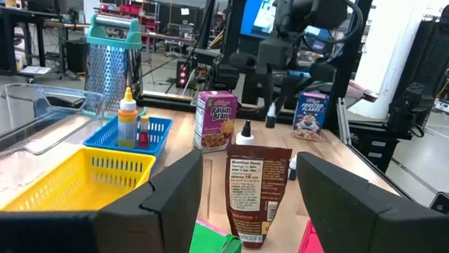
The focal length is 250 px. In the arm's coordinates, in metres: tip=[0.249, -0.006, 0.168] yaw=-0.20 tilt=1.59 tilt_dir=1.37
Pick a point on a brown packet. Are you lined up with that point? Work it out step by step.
Brown packet: pixel (257, 164)
Spot straight below the gripper: below the image
Error right in the image ≈ 0.037 m
Error up in the image ≈ 0.159 m
Image right, in the arm's axes = (cos(yaw), sin(yaw)) = (cos(-0.20), sin(-0.20)) = (0.980, -0.199)
Image up, in the arm's axes = (-sin(yaw), cos(yaw)) = (0.199, 0.980)
Move = error right × image right + error up × image up = 0.037 × (0.980, -0.199) + 0.159 × (0.199, 0.980) = (0.068, 0.148) m
Goal = tip + move = (0.249, -0.006) + (0.068, 0.148) = (0.317, 0.142) m
Distance to move = √(0.068² + 0.148²) = 0.163 m
Lined up (within 0.02 m)? 0.163 ≥ 0.02, so no
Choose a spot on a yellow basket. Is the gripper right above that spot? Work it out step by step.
Yellow basket: pixel (100, 173)
Spot straight below the gripper: below the image
Error right in the image ≈ -0.175 m
Error up in the image ≈ 0.218 m
Image right, in the arm's axes = (cos(yaw), sin(yaw)) = (cos(-0.20), sin(-0.20)) = (0.980, -0.199)
Image up, in the arm's axes = (-sin(yaw), cos(yaw)) = (0.199, 0.980)
Move = error right × image right + error up × image up = -0.175 × (0.980, -0.199) + 0.218 × (0.199, 0.980) = (-0.128, 0.248) m
Goal = tip + move = (0.249, -0.006) + (-0.128, 0.248) = (0.121, 0.242) m
Distance to move = √((-0.128)² + 0.248²) = 0.279 m
Lined up (within 0.02 m)? 0.279 ≥ 0.02, so no
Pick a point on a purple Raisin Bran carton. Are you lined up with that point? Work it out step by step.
Purple Raisin Bran carton: pixel (216, 102)
Spot straight below the gripper: below the image
Error right in the image ≈ -0.023 m
Error up in the image ≈ 0.416 m
Image right, in the arm's axes = (cos(yaw), sin(yaw)) = (cos(-0.20), sin(-0.20)) = (0.980, -0.199)
Image up, in the arm's axes = (-sin(yaw), cos(yaw)) = (0.199, 0.980)
Move = error right × image right + error up × image up = -0.023 × (0.980, -0.199) + 0.416 × (0.199, 0.980) = (0.060, 0.412) m
Goal = tip + move = (0.249, -0.006) + (0.060, 0.412) = (0.309, 0.406) m
Distance to move = √(0.060² + 0.412²) = 0.416 m
Lined up (within 0.02 m)? 0.416 ≥ 0.02, so no
